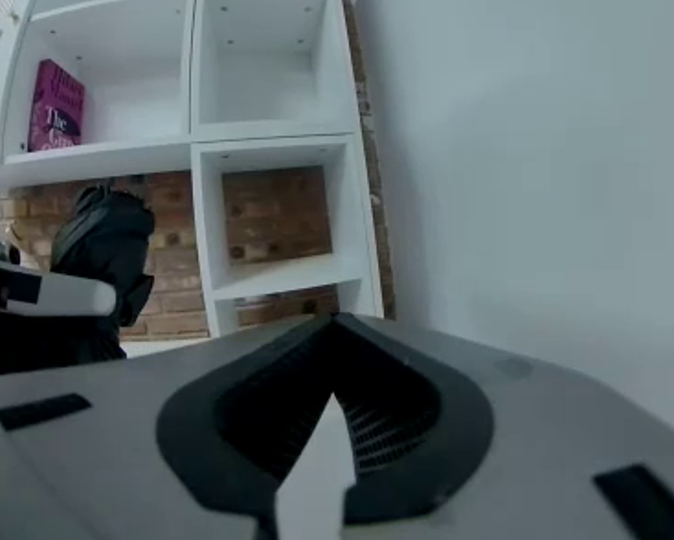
Depth to the umbrella at (101, 243), please.
18.9 cm
Between point (285, 294) and point (426, 129), what's closest to the camera?
point (426, 129)
Is it point (298, 144) or point (452, 278) that's closer to the camera?
point (298, 144)
depth check: point (120, 123) beyond point (478, 173)? Reply YES or NO.
YES
Please tell me the depth of point (482, 182) as seen from the camera.
43.3 cm
Find the real distance, not the image one, between the umbrella at (101, 243) and point (285, 294).
61.3 cm
